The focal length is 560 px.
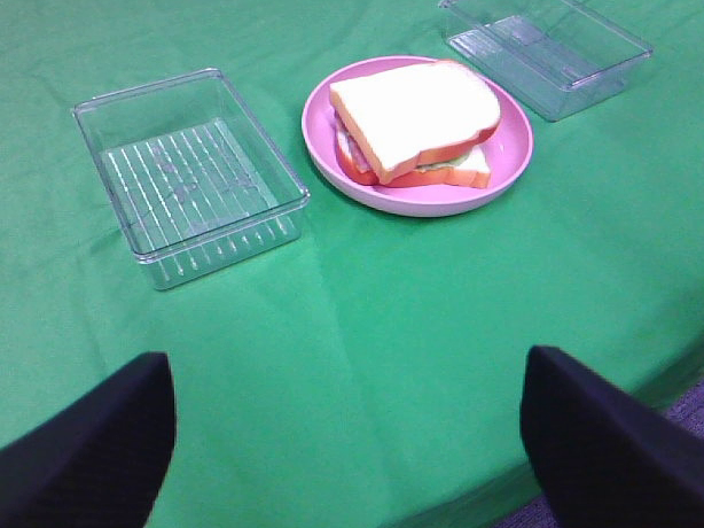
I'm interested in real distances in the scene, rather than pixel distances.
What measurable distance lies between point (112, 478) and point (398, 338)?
0.33 meters

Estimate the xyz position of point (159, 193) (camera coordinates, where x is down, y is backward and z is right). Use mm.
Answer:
(-61, -483, -165)

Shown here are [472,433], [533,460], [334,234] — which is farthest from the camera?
[334,234]

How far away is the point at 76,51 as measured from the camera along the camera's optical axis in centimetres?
60.6

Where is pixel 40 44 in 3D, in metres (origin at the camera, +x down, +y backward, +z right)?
(-0.240, -0.610, -0.339)

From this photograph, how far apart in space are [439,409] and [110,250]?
0.907 ft

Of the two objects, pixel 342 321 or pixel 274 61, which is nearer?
pixel 342 321

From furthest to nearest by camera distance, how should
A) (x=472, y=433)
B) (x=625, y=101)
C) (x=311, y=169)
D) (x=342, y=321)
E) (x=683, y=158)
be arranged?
(x=625, y=101) → (x=683, y=158) → (x=311, y=169) → (x=342, y=321) → (x=472, y=433)

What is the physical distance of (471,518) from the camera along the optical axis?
0.39 metres

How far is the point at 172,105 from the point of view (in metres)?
0.52

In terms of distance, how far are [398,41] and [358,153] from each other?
0.761 feet

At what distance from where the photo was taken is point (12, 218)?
45.9 cm

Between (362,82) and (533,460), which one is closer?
(533,460)

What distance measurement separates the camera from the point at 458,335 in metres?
0.42

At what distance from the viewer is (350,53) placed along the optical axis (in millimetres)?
634

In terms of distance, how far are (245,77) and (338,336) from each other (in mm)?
329

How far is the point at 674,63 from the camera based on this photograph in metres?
0.66

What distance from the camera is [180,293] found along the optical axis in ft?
1.39

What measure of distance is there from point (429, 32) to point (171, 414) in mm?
645

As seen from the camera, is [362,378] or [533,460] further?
[362,378]

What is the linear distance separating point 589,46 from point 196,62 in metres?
0.44

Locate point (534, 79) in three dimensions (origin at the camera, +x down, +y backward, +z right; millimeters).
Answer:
(-187, -573, 186)

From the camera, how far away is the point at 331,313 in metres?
0.42
